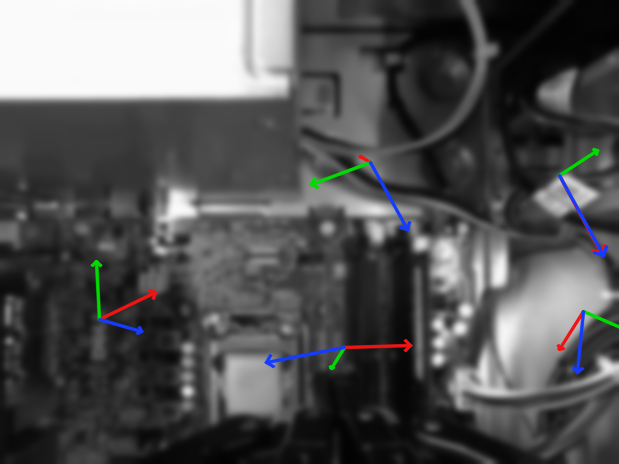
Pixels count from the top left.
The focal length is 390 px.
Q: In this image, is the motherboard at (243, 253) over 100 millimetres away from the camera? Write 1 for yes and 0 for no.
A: 1
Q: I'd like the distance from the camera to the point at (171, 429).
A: 203 millimetres
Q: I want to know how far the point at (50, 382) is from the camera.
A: 201 millimetres
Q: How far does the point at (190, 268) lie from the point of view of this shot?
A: 206 millimetres
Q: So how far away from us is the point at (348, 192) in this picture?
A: 218 millimetres
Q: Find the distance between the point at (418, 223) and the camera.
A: 207 millimetres
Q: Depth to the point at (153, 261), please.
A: 206 millimetres
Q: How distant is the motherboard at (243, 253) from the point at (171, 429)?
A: 102 millimetres
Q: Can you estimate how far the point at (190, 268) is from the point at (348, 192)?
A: 97 millimetres
